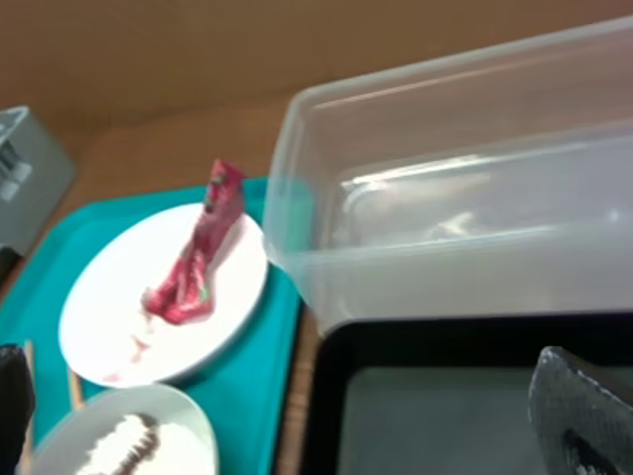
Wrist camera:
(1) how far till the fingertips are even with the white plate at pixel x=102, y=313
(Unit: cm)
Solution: 29.2
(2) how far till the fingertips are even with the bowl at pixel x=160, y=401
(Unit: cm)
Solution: 17.3
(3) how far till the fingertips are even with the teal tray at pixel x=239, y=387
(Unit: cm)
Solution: 20.1
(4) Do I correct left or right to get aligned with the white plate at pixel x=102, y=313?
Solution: left
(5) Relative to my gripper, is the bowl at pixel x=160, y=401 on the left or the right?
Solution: left
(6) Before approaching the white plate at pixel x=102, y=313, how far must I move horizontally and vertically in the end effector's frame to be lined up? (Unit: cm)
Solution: 15.5 left, then 22.0 down
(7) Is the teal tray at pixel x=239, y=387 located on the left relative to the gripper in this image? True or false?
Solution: true
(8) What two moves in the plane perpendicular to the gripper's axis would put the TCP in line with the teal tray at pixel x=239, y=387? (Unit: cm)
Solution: 2.9 left, then 21.0 down
